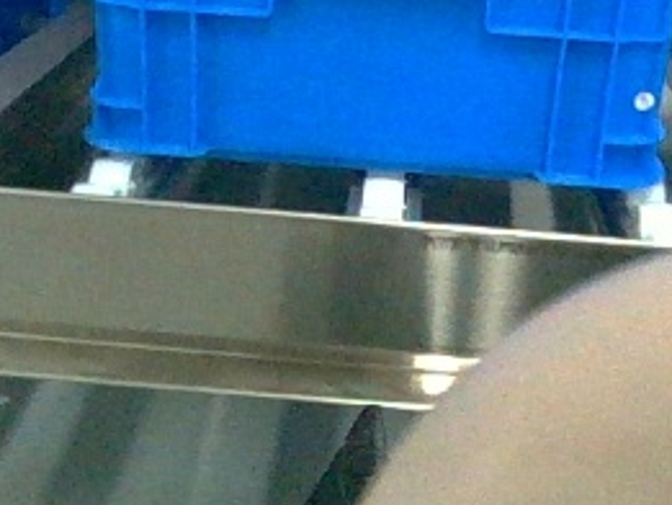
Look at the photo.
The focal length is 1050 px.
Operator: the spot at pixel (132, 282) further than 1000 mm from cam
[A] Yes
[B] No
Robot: [B]
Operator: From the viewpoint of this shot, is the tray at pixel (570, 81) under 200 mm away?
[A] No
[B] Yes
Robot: [A]
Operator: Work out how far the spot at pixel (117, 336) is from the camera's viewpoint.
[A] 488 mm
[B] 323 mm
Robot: [A]
